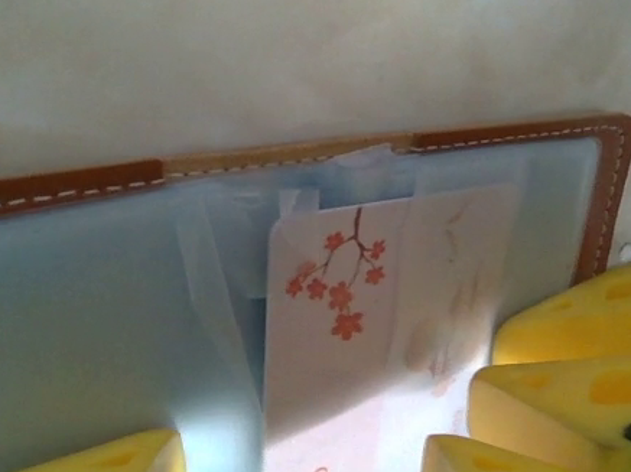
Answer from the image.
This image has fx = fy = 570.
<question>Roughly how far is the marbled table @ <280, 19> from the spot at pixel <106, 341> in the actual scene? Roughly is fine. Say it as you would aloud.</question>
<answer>two inches</answer>
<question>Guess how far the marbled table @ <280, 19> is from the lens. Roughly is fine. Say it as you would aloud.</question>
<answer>three inches</answer>
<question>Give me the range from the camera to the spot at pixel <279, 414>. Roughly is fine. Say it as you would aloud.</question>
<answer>four inches</answer>
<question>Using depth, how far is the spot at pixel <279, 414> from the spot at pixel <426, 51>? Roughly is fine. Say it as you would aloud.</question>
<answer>three inches</answer>
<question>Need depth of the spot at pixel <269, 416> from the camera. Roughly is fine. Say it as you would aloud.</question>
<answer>four inches</answer>
